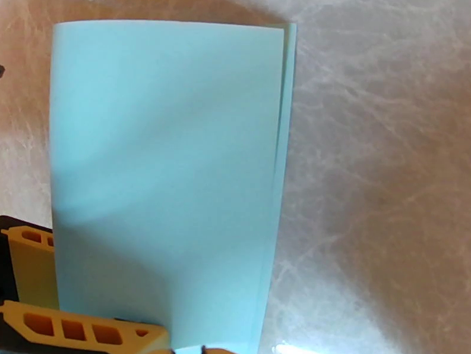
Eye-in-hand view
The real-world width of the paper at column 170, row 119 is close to 7 centimetres.
